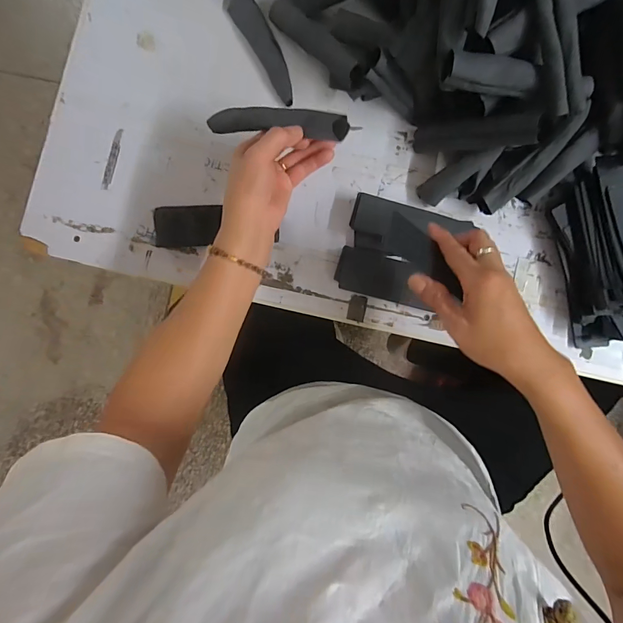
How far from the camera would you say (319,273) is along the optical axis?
1.567 feet

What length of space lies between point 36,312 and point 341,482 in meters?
1.415

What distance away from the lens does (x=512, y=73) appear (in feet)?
1.149

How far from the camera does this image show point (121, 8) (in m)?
0.487

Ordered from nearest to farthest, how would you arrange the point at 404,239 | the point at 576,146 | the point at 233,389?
the point at 404,239 → the point at 576,146 → the point at 233,389

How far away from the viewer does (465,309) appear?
1.024 ft

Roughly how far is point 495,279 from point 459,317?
0.043 metres

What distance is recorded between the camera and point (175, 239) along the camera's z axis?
49.1cm

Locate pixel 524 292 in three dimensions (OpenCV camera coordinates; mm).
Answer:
(272, -26, 463)

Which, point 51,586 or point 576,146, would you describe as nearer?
point 51,586

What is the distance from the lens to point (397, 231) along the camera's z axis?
0.337m

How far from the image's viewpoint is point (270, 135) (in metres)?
0.355

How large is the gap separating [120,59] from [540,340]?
589 mm

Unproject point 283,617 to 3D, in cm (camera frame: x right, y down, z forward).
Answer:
(-1.2, 14.5, 19.4)

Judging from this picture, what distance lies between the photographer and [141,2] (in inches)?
19.17

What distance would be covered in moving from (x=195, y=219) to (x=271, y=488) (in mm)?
347

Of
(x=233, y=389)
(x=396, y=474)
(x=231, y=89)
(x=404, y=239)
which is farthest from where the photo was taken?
(x=233, y=389)

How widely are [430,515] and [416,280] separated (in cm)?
18.1

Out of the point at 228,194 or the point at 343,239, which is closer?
the point at 228,194

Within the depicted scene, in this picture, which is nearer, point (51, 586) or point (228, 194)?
point (51, 586)

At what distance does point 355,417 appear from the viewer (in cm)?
36.1

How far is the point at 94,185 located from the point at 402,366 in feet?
3.299

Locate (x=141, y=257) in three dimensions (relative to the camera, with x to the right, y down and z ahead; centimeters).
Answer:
(-21.1, -7.2, 49.5)
